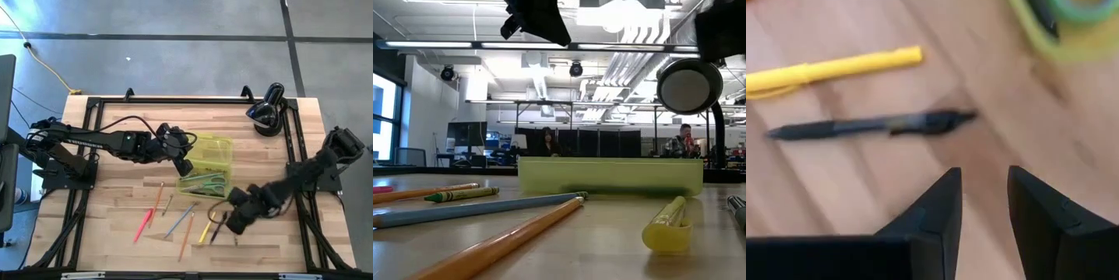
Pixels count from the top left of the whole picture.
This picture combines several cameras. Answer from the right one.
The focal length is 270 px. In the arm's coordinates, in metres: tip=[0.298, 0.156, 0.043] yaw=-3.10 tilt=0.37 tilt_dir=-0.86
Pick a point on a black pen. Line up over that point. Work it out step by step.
Black pen: at (866, 125)
Going straight down, the gripper lands at: (996, 156)
Error right in the picture ~ -0.081 m
Error up in the picture ~ 0.017 m
Picture right, in the arm's axes = (cos(yaw), sin(yaw)) = (cos(-3.10), sin(-3.10)) = (-0.999, -0.042)
Picture up, in the arm's axes = (-sin(yaw), cos(yaw)) = (0.042, -0.999)
Move = error right * picture right + error up * picture up = -0.081 * (-0.999, -0.042) + 0.017 * (0.042, -0.999) = (0.082, -0.014) m
Goal = tip + move = (0.298, 0.156) + (0.082, -0.014) = (0.380, 0.142) m
Distance to move = sqrt(0.082**2 + (-0.014)**2) = 0.083 m
Lined up already (within 0.02 m)? 0.083 >= 0.02, so no
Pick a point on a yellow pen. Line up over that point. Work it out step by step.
Yellow pen: at (812, 71)
Going straight down, the gripper lands at: (996, 156)
Error right in the picture ~ -0.117 m
Error up in the picture ~ 0.053 m
Picture right, in the arm's axes = (cos(yaw), sin(yaw)) = (cos(-3.10), sin(-3.10)) = (-0.999, -0.042)
Picture up, in the arm's axes = (-sin(yaw), cos(yaw)) = (0.042, -0.999)
Move = error right * picture right + error up * picture up = -0.117 * (-0.999, -0.042) + 0.053 * (0.042, -0.999) = (0.119, -0.048) m
Goal = tip + move = (0.298, 0.156) + (0.119, -0.048) = (0.417, 0.108) m
Distance to move = sqrt(0.119**2 + (-0.048)**2) = 0.128 m
Lined up already (within 0.02 m)? 0.128 >= 0.02, so no
